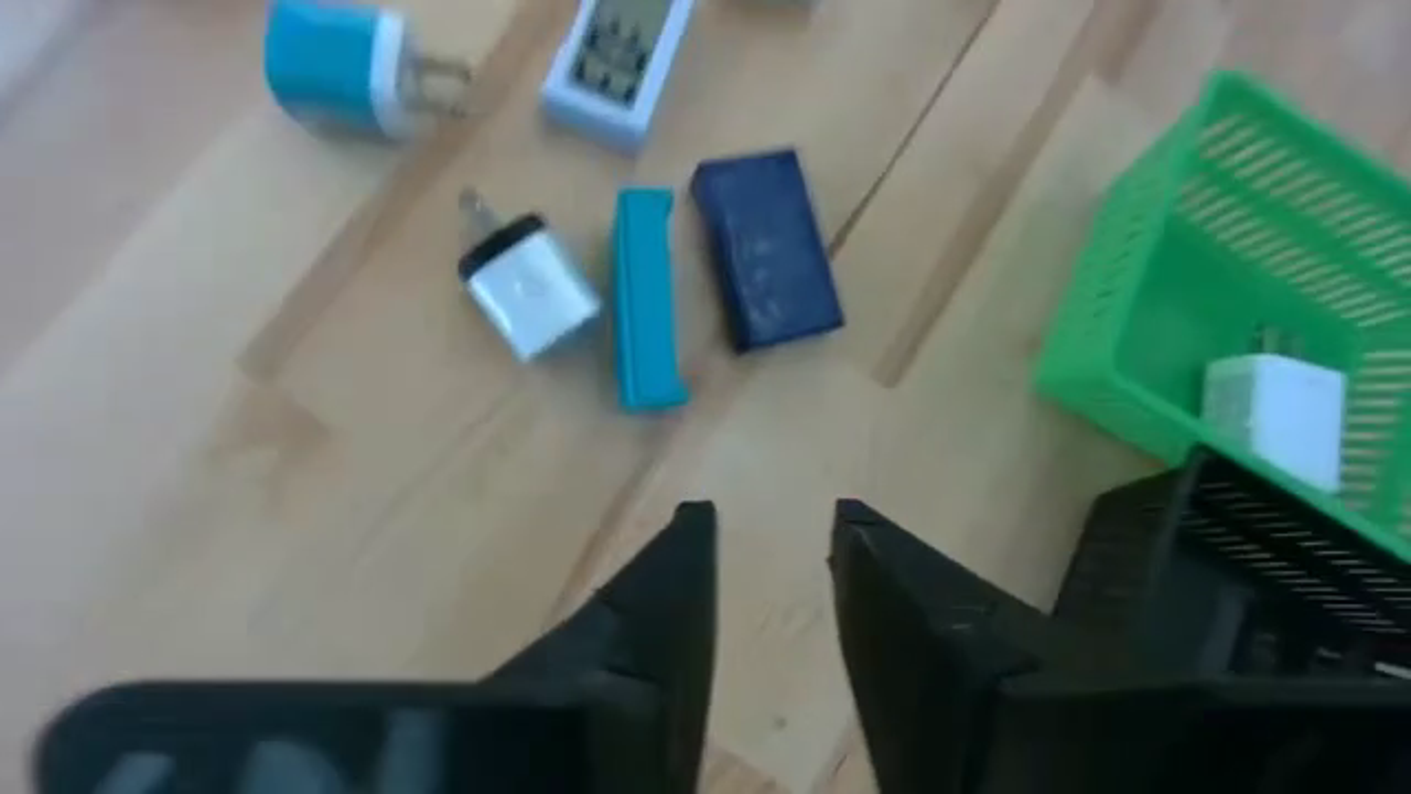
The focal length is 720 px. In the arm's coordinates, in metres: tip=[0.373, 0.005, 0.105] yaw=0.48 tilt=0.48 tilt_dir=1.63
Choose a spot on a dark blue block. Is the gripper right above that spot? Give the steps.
Dark blue block: at (746, 188)
Where the gripper would land: (669, 496)
Error right in the image ≈ 0.023 m
Error up in the image ≈ 0.098 m
Image right, in the arm's axes = (cos(yaw), sin(yaw)) = (cos(0.48), sin(0.48)) = (0.887, 0.462)
Image up, in the arm's axes = (-sin(yaw), cos(yaw)) = (-0.462, 0.887)
Move = error right * image right + error up * image up = 0.023 * (0.887, 0.462) + 0.098 * (-0.462, 0.887) = (-0.025, 0.098) m
Target = tip + move = (0.373, 0.005) + (-0.025, 0.098) = (0.348, 0.103) m
Distance to move = sqrt((-0.025)^2 + 0.098^2) = 0.101 m
Lined up (within 0.02 m)? 0.101 >= 0.02, so no
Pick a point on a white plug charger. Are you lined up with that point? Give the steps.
White plug charger: at (1275, 395)
Where the gripper would land: (669, 496)
Error right in the image ≈ 0.204 m
Error up in the image ≈ 0.032 m
Image right, in the arm's axes = (cos(yaw), sin(yaw)) = (cos(0.48), sin(0.48)) = (0.887, 0.462)
Image up, in the arm's axes = (-sin(yaw), cos(yaw)) = (-0.462, 0.887)
Move = error right * image right + error up * image up = 0.204 * (0.887, 0.462) + 0.032 * (-0.462, 0.887) = (0.166, 0.123) m
Target = tip + move = (0.373, 0.005) + (0.166, 0.123) = (0.539, 0.128) m
Distance to move = sqrt(0.166^2 + 0.123^2) = 0.207 m
Lined up (within 0.02 m)? 0.207 >= 0.02, so no
